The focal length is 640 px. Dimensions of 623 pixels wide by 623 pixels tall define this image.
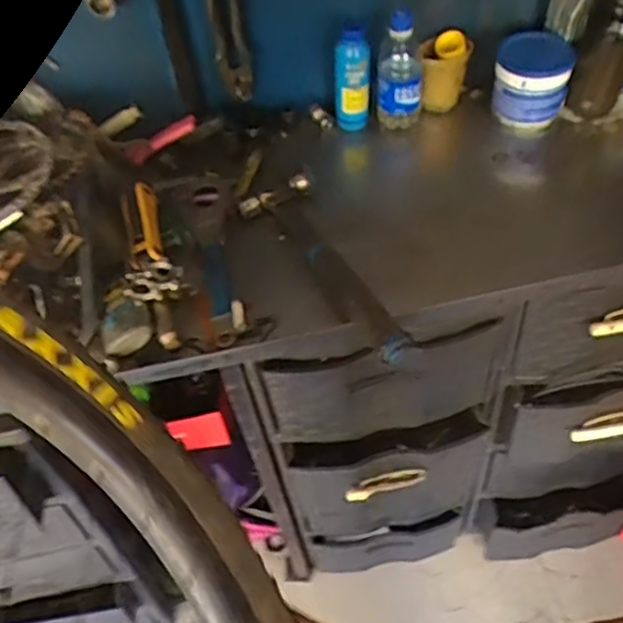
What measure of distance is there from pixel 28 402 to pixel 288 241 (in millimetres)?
462

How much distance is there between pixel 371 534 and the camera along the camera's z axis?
123.3 centimetres

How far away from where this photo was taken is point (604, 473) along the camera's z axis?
1.22m

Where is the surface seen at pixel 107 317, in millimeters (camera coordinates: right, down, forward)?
(-237, 7, 750)

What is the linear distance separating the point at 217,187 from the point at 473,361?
16.28 inches

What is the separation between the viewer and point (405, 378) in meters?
0.83

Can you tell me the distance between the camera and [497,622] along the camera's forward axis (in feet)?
4.18

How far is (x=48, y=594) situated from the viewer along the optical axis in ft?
3.69

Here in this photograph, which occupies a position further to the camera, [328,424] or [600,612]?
[600,612]

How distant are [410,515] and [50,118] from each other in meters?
0.89

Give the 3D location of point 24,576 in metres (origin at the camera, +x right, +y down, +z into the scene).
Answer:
(-0.486, 0.448, 1.090)

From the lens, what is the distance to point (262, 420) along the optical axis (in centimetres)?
87.1

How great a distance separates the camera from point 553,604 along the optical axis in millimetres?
1284

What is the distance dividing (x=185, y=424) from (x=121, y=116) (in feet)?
2.00

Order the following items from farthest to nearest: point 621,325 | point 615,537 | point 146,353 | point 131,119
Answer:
point 615,537
point 131,119
point 621,325
point 146,353

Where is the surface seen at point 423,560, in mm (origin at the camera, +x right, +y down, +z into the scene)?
(233, 521, 1348)

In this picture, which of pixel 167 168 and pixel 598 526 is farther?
pixel 598 526

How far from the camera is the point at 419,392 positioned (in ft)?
2.87

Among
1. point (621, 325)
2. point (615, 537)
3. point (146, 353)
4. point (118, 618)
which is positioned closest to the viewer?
point (146, 353)

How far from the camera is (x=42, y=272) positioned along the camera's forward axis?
0.69 m

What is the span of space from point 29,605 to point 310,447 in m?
0.61

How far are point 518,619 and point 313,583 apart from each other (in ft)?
1.36

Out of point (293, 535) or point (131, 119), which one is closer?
point (131, 119)
